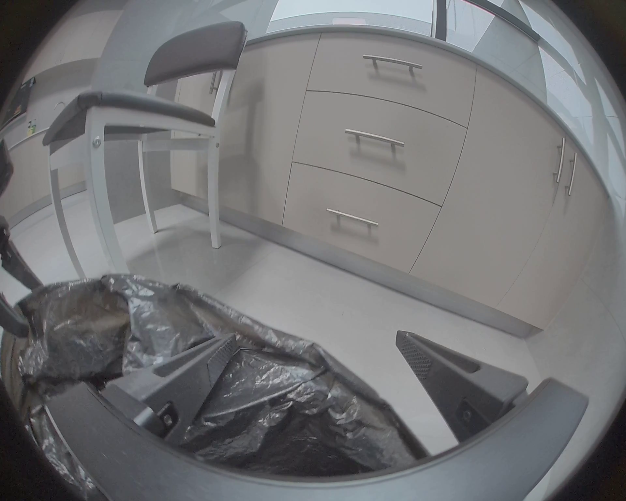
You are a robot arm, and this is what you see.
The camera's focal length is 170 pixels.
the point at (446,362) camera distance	0.05 m
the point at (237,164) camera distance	0.56 m
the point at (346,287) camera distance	0.55 m
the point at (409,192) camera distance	0.40 m
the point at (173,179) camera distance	0.75 m
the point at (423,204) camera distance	0.39 m
